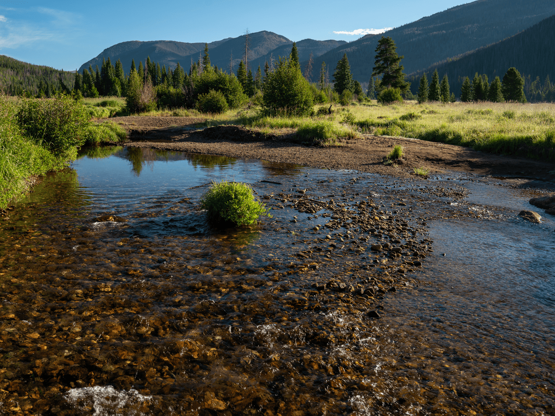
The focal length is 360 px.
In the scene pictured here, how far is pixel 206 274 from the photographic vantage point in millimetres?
5700

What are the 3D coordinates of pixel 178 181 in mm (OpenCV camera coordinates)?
(-3619, -982, 12989)

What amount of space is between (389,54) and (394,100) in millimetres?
12795

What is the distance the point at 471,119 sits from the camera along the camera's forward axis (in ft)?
92.5

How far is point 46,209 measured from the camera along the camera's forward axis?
8685 mm

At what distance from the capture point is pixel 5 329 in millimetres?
3900

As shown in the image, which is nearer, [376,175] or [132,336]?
[132,336]

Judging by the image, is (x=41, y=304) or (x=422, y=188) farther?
(x=422, y=188)

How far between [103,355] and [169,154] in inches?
719

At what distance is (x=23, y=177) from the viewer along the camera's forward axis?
944cm

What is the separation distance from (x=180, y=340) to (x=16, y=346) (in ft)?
5.66

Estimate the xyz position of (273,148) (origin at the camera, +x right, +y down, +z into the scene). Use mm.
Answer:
(-295, -3504, 21457)

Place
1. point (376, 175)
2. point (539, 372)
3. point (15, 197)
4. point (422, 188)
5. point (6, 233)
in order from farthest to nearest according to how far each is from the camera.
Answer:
point (376, 175)
point (422, 188)
point (15, 197)
point (6, 233)
point (539, 372)

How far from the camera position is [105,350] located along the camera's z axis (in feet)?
12.2

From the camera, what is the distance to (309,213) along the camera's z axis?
9.22 meters

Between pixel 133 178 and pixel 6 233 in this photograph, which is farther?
pixel 133 178

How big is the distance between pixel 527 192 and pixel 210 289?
11660mm

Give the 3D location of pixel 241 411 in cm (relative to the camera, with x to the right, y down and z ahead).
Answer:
(-32, 177, 316)

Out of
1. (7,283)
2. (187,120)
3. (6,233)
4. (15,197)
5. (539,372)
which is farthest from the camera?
(187,120)

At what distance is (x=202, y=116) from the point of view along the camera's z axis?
35.9 metres

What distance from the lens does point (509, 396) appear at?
3.58 metres

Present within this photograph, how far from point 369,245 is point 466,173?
1046 cm

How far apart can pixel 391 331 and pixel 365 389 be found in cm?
110
